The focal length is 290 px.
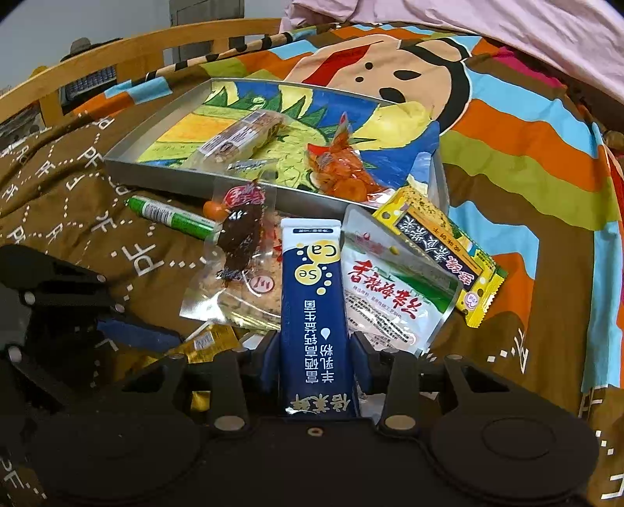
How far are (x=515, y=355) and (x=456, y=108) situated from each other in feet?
1.289

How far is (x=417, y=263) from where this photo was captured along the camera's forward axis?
0.589 ft

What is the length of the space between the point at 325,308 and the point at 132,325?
0.382 ft

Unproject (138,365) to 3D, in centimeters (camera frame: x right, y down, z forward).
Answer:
(-11.8, 6.4, 16.1)

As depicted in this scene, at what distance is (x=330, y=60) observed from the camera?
44.0cm

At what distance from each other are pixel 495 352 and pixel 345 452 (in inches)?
5.44

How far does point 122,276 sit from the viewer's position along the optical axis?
0.198 m

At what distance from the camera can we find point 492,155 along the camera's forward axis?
1.044 ft

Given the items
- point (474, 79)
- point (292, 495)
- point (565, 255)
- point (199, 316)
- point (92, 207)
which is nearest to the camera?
point (292, 495)

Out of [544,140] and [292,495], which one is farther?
[544,140]

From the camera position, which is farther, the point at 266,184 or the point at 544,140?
the point at 544,140

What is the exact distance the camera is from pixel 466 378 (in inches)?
3.02

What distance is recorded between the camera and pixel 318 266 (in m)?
0.167

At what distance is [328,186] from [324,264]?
0.110 metres

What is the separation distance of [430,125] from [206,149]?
0.924 ft

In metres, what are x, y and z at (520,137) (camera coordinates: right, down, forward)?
(0.297, -0.189, 0.313)

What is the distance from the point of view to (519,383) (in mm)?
138

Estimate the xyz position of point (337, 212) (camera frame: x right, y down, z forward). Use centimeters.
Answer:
(1.8, -4.3, 22.1)

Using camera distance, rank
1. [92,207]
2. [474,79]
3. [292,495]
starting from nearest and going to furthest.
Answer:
[292,495], [92,207], [474,79]

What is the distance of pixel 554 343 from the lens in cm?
16.0

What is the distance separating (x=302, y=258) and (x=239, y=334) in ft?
0.196

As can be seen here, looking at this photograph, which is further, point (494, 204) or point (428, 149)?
point (428, 149)

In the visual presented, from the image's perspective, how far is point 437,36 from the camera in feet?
1.357
